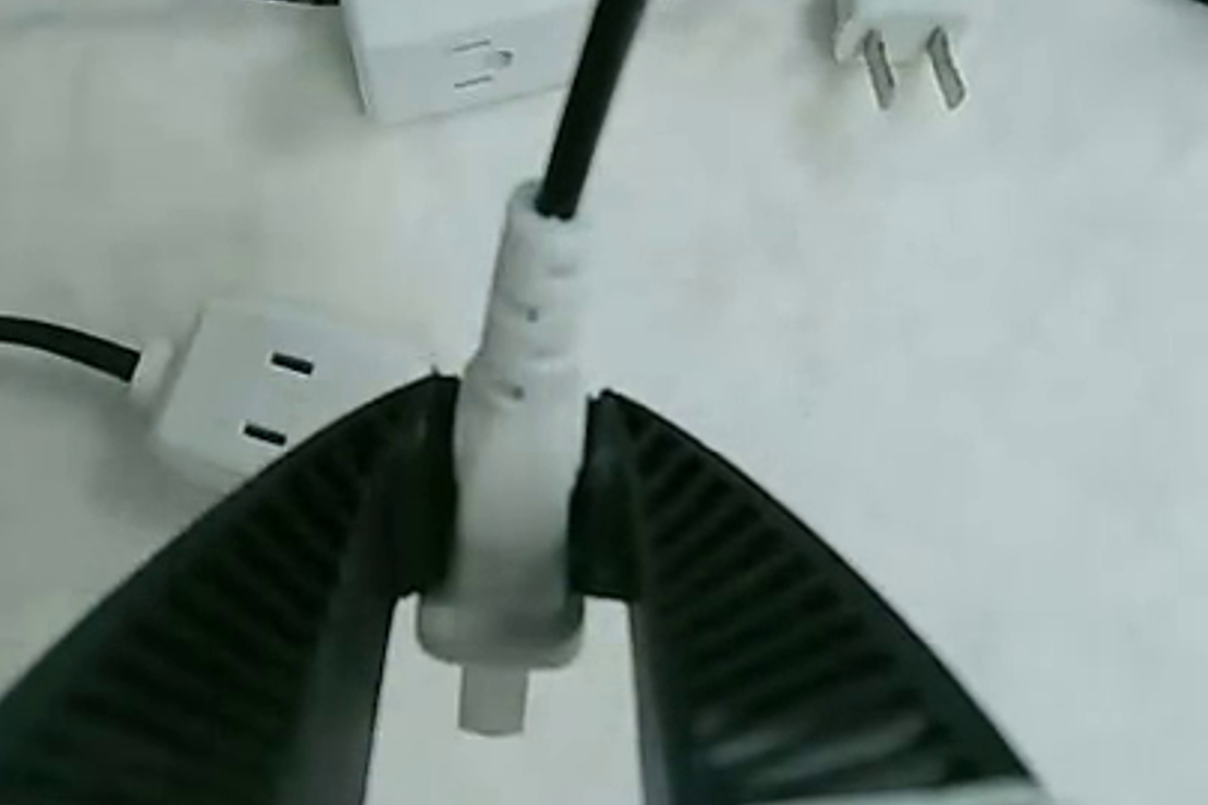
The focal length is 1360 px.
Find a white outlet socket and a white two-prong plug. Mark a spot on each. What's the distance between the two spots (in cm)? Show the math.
White outlet socket: pixel (279, 381), depth ≈ 21.7 cm
White two-prong plug: pixel (506, 576), depth ≈ 12.3 cm
Difference across the image ≈ 3.9 cm
Depth difference = 21.7 − 12.3 = 9.4 cm
Distance = √(difference across the image² + depth difference²) = √(3.9² + 9.4²) = 10.2 cm
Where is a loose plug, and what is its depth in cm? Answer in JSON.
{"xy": [904, 37], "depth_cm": 26.0}
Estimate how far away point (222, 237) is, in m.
0.25
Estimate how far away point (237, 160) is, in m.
0.25
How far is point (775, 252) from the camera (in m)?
0.25
